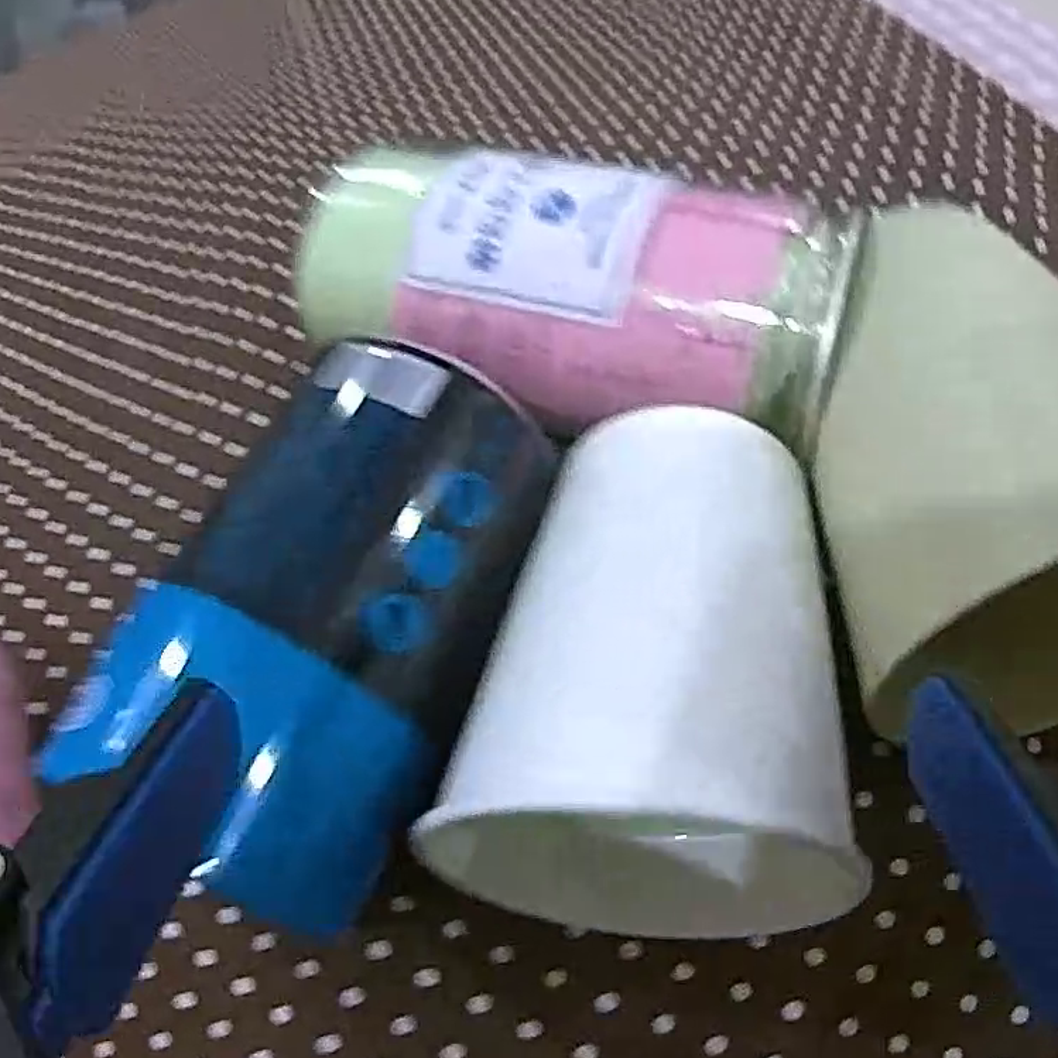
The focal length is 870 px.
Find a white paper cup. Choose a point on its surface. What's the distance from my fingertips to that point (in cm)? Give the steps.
Where the fingertips would meet: at (567, 672), depth: about 13.1 cm
White paper cup: at (644, 771), depth: about 11.0 cm
Forward = object depth - fingertip depth = 11.0 - 13.1 = -2.1 cm
Right of the fingertips: about 1.0 cm
Down from the fingertips: about 0.9 cm
Total distance = sqrt(forward^2 + right^2 + down^2) = sqrt((-2.1)^2 + 1.0^2 + 0.9^2) = 2.5 cm
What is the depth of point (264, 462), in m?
0.157
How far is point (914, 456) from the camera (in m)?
0.145
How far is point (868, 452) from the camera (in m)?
0.156
